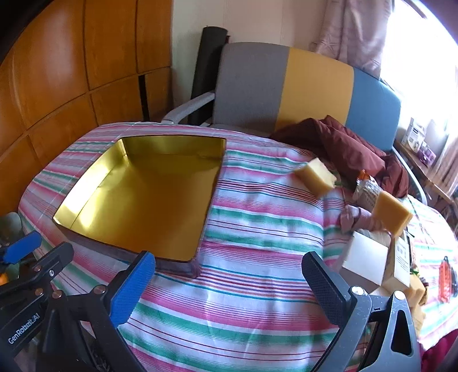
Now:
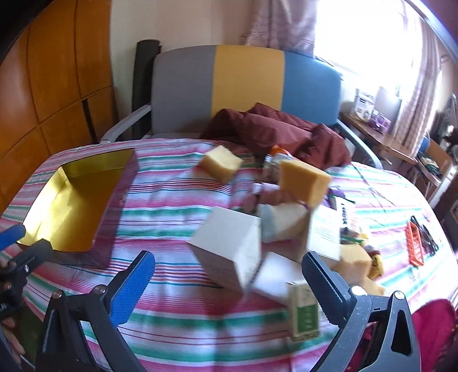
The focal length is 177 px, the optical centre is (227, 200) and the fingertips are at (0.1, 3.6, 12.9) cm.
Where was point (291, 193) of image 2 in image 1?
[380, 222]
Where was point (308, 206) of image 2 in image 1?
[393, 236]
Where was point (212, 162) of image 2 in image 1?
[313, 175]
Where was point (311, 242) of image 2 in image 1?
[395, 270]
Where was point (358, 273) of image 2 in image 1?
[416, 299]
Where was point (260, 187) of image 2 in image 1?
[357, 210]
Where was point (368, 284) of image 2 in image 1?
[417, 309]
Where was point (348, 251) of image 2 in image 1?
[413, 280]
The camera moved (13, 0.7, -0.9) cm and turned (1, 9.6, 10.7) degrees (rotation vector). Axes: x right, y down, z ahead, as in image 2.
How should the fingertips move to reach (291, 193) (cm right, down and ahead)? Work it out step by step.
Match in image 1: (380, 222)
Lens distortion: too large to triangulate
Depth ≈ 27.2 cm
Right of the camera ≈ 10.3 cm
Down from the camera ≈ -1.2 cm
From the fingertips = (right, down, depth) − fingertips = (10.3, -1.2, 27.2) − (0.1, 3.6, 12.9) = (10.2, -4.8, 14.3) cm
If I closed now, would that point be between the fingertips? no
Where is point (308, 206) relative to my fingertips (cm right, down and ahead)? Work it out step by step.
Match in image 1: (393, 236)
Lens distortion: too large to triangulate
Depth ≈ 24.8 cm
Right of the camera ≈ 12.2 cm
Down from the camera ≈ 0.8 cm
From the fingertips = (right, down, depth) − fingertips = (12.2, 0.8, 24.8) − (0.1, 3.6, 12.9) = (12.1, -2.8, 11.9) cm
If I closed now, would that point be between the fingertips? no
